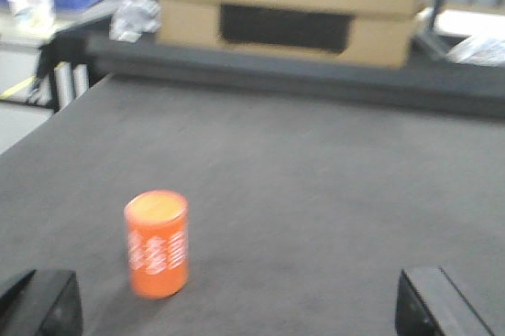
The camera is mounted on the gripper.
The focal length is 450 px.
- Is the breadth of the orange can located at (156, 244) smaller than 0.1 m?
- yes
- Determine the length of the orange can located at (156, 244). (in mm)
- approximately 90 mm
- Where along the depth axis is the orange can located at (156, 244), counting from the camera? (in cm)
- approximately 35.7 cm
